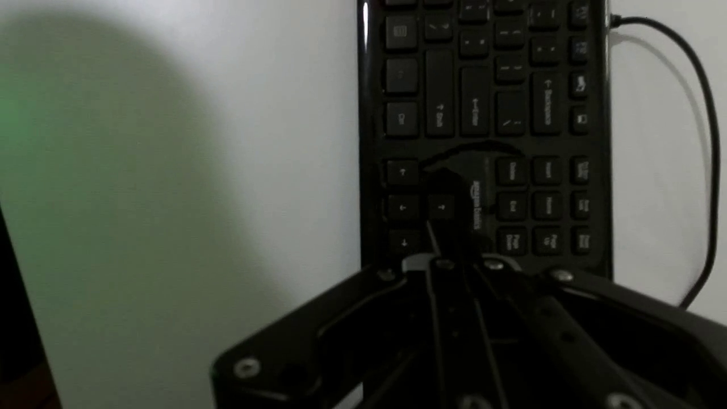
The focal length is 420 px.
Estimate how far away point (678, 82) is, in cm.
23.8
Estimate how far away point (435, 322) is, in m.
0.093
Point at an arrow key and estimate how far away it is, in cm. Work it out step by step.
Pixel: (403, 207)
Edge pixels: (387, 208), (418, 208)
Size in the image = 418 - 387 = 31 px
Real size ~ 1.7 cm
Depth = focal length * real size / size in the image = 420 * 1.7 / 31 = 23.0 cm
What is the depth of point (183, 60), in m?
0.231
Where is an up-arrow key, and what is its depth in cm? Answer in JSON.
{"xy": [442, 205], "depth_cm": 22.5}
